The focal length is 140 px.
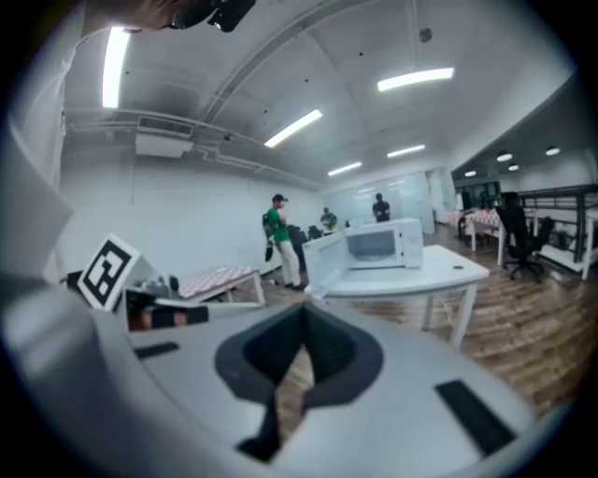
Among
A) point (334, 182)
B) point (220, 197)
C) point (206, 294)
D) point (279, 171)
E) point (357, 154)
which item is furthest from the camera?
point (334, 182)

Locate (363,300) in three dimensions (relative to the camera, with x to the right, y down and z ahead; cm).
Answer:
(29.1, 31.3, 60.5)

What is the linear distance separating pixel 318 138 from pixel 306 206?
2.530m

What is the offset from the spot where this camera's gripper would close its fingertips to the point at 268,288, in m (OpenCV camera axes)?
(-0.696, 1.074, 2.716)

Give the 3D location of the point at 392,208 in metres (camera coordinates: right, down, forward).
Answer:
(3.526, -1.013, 4.861)

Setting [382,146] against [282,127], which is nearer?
[282,127]

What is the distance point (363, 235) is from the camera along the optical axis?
1.003 metres

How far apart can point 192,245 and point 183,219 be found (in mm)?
517

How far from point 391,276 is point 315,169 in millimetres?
6001

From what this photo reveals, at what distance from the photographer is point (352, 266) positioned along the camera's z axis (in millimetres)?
836

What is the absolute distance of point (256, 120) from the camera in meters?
2.648

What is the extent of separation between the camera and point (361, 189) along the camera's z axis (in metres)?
5.513

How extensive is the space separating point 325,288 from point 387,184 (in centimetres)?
579.5

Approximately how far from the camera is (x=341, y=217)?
242.27 inches

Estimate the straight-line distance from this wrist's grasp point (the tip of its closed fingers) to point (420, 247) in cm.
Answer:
77.6

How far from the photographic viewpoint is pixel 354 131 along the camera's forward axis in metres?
3.722

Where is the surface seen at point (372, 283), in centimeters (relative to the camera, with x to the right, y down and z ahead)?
(34.0, 23.5, 61.8)

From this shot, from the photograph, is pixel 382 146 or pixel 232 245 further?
pixel 382 146

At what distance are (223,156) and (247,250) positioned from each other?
218.6 centimetres

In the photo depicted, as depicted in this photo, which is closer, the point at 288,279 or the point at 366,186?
the point at 288,279

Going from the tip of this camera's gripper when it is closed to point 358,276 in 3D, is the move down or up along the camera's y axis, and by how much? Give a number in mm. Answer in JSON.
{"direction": "down", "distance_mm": 181}

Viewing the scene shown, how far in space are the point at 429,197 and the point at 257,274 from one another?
6.010 meters

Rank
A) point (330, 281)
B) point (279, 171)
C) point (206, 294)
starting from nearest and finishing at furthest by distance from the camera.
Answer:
point (330, 281), point (206, 294), point (279, 171)

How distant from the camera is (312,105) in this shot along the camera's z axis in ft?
8.175

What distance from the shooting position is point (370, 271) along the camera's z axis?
0.764 meters

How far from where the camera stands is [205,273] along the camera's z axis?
5.036 ft

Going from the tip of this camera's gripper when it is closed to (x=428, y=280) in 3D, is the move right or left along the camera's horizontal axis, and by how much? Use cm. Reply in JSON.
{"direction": "right", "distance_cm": 56.0}
